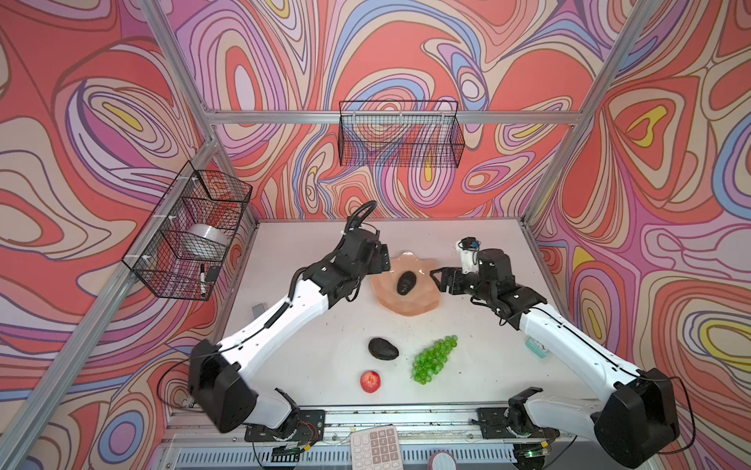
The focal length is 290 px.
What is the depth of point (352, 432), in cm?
74.1
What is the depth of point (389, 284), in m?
1.002
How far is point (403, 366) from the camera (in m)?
0.855
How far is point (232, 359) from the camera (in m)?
0.416
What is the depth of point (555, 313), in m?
0.540
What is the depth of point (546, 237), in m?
1.161
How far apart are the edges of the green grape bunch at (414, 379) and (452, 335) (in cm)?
18.8
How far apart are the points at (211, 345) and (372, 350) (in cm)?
49.5
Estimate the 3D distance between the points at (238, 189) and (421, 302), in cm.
69.0
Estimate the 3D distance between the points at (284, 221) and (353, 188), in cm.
35.7
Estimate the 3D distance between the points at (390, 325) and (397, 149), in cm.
62.0
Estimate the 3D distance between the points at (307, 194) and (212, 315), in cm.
56.2
